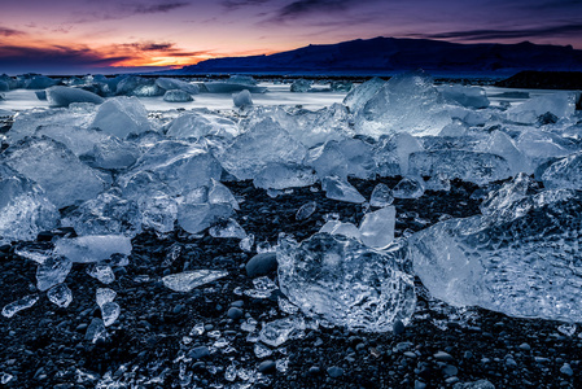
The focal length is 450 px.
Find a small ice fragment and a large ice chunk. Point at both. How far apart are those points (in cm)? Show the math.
Small ice fragment: pixel (92, 247), depth ≈ 186.7 cm
Large ice chunk: pixel (346, 282), depth ≈ 150.2 cm
Difference in the image plane ≈ 101.2 cm
Depth difference = 186.7 - 150.2 = 36.5 cm
Total distance = sqrt(difference in the image plane^2 + depth difference^2) = sqrt(101.2^2 + 36.5^2) = 107.6 cm
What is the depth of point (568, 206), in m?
1.553
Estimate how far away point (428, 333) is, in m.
1.476
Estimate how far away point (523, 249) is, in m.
1.558
